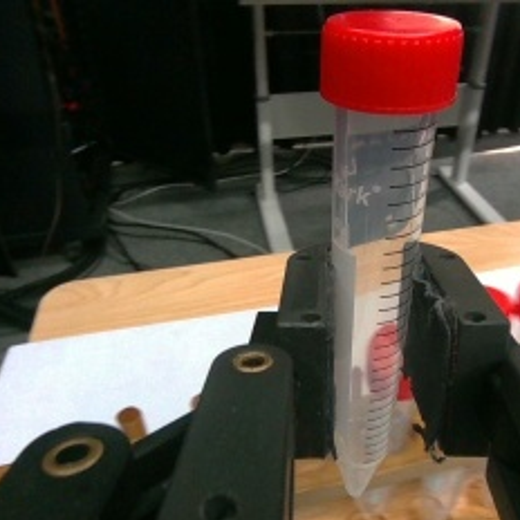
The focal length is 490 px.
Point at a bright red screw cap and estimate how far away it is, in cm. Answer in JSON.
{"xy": [388, 50], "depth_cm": 6.1}
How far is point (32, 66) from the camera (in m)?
1.059
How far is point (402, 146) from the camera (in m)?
0.071
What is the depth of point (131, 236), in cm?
159.8
